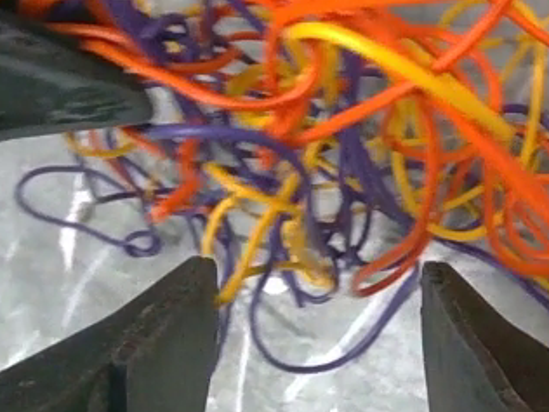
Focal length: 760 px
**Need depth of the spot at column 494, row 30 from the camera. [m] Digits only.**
0.161

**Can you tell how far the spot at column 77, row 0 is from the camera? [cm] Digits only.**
12.5

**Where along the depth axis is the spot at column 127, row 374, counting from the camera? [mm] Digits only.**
92

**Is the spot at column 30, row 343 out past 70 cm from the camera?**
no

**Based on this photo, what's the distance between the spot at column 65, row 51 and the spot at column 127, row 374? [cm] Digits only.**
5.9

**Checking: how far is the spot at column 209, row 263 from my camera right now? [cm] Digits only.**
14.4

